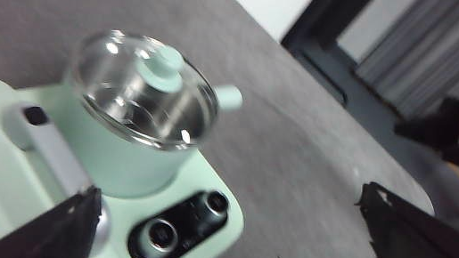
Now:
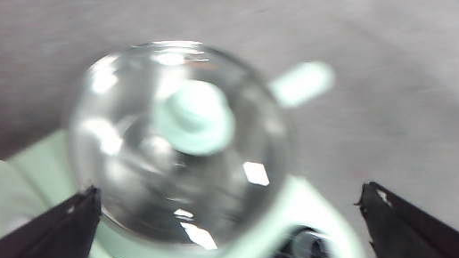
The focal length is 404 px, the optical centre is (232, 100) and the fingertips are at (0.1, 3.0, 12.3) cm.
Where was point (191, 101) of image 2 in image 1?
[166, 55]
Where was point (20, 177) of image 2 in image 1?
[17, 100]
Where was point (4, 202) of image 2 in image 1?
[4, 105]
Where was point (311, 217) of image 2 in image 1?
[213, 187]
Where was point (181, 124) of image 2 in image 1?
[154, 71]
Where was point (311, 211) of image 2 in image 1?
[214, 183]
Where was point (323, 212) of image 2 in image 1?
[222, 186]
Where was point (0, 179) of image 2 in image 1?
[3, 92]
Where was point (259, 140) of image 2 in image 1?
[195, 107]
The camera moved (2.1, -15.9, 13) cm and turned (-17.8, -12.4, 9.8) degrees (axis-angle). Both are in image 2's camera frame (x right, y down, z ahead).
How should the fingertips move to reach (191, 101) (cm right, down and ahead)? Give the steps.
Same point in image 1: (166, 55)
Lens distortion: small
Corrected for the turn = (166, 55) rotated by (17.8, 12.4, -9.8) degrees = (234, -74)
Parallax in y = -74 − 101 = -175 px
Pixels from centre = -74 − 100 = -174 px
Depth = (focal length × move down − pixels from centre × move ahead) ÷ parallax = (404 × (-15.9) − (-174) × 13) ÷ (-175) = (-6423.6 − (-2262)) ÷ (-175) = -4161.6 ÷ (-175) = 23.8 cm
Right of the camera = (x − centre x) × depth ÷ focal length = (191 − 232) × 23.8 ÷ 404 = -2.4 cm
Down from the camera = (y − centre y) × depth ÷ focal length = (101 − 100) × 23.8 ÷ 404 = 0.1 cm
From the fingertips = (right, down, depth) − fingertips = (-2.4, 0.1, 23.8) − (0.1, 3.0, 12.3) = (-2.5, -2.9, 11.5) cm
Is that point where the fingertips would close? no
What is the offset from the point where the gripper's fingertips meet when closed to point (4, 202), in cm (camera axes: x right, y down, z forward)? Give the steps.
Same point in image 1: (4, 105)
Lens distortion: small
Corrected for the turn = (4, 105) rotated by (17.8, 12.4, -9.8) degrees = (97, 12)
Parallax in y = 12 − 202 = -190 px
Pixels from centre = 12 − 100 = -88 px
Depth = (focal length × move down − pixels from centre × move ahead) ÷ parallax = (404 × (-15.9) − (-88) × 13) ÷ (-190) = (-6423.6 − (-1144)) ÷ (-190) = -5279.6 ÷ (-190) = 27.8 cm
Right of the camera = (x − centre x) × depth ÷ focal length = (4 − 232) × 27.8 ÷ 404 = -15.7 cm
Down from the camera = (y − centre y) × depth ÷ focal length = (202 − 100) × 27.8 ÷ 404 = 7.0 cm
From the fingertips = (right, down, depth) − fingertips = (-15.7, 7.0, 27.8) − (0.1, 3.0, 12.3) = (-15.8, 4.0, 15.5) cm
Is that point where the fingertips would close? no
